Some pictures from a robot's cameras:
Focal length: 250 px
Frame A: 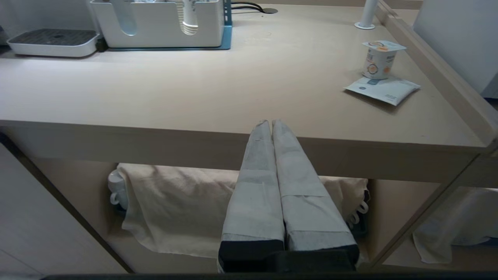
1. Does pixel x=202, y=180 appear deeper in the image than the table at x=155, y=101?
yes
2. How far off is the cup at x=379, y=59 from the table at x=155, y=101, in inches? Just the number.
16.6
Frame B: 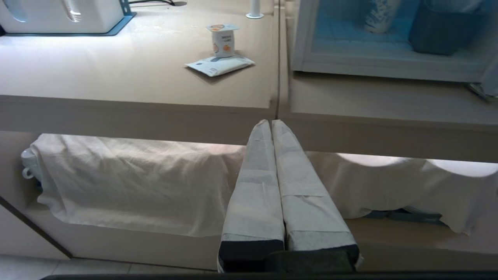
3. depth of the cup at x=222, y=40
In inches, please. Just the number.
21.6
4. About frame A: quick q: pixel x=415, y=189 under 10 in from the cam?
no
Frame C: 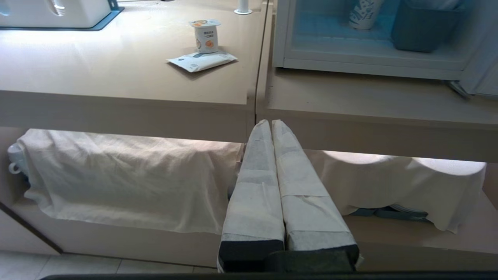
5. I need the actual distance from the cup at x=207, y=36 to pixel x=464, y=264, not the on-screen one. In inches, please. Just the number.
40.4
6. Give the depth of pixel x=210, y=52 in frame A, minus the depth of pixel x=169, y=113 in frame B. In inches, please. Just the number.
5.3
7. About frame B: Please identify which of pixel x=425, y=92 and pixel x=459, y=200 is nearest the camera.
pixel x=425, y=92
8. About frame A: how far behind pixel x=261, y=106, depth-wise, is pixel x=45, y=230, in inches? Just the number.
10.4
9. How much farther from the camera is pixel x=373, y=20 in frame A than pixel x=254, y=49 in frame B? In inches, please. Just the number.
5.8
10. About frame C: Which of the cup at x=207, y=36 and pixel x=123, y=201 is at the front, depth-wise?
cup at x=207, y=36
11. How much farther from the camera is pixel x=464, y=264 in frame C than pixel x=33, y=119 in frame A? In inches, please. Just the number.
15.4
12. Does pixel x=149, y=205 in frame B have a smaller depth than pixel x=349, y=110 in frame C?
no
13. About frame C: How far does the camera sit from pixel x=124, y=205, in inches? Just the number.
32.7
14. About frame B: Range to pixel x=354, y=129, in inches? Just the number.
17.7
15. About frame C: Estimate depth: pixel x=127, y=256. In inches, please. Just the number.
41.7
